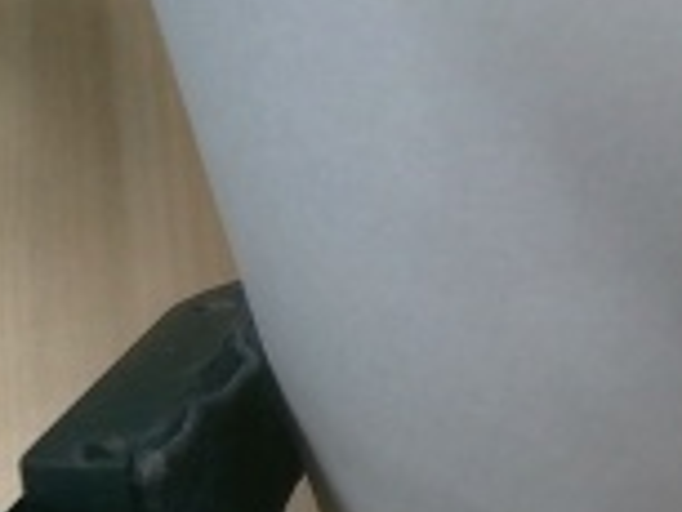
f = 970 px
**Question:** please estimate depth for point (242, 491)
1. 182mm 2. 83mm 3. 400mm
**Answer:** 2.

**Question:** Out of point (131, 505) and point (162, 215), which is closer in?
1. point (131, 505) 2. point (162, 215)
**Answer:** 1.

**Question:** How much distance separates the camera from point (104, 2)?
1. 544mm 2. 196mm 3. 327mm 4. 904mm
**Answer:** 3.

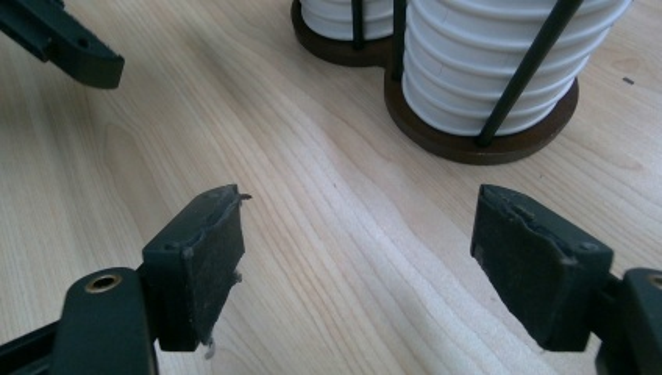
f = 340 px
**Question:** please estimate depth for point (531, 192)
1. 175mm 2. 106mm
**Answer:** 1.

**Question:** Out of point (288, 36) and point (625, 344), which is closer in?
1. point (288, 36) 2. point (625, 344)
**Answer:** 2.

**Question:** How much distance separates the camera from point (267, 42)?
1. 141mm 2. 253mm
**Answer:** 2.

